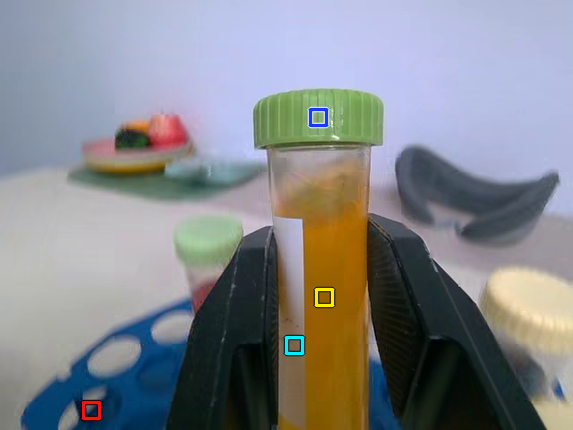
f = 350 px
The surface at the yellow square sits 85 millimeters from the camera.
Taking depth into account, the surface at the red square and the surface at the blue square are 172 millimeters apart.
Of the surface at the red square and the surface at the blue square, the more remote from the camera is the surface at the red square.
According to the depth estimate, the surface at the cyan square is 89 millimeters from the camera.
